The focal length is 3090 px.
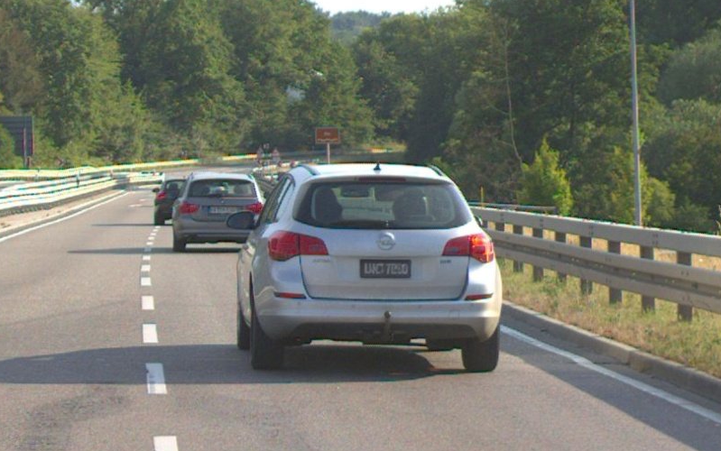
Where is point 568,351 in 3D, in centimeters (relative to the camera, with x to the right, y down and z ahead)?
(171, 103, 2558)

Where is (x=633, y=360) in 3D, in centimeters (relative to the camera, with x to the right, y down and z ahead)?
(211, 104, 2398)

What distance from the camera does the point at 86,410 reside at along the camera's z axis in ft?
61.3

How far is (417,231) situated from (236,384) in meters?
1.65

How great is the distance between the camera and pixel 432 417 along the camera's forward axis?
18.6m

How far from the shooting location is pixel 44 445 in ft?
54.6

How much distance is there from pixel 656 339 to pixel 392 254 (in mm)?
4767

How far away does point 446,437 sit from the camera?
17264mm

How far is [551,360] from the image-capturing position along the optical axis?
79.1 ft

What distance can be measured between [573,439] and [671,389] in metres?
3.82

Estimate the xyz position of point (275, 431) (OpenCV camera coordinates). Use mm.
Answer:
(-479, 1157, 17493)

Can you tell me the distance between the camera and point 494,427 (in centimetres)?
1789

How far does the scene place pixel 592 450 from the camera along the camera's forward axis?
54.5ft

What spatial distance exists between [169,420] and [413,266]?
3.07 meters

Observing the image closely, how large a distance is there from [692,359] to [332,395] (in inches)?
140

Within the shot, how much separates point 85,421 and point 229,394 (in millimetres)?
2340

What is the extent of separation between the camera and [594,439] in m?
17.4

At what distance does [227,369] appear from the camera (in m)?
22.4
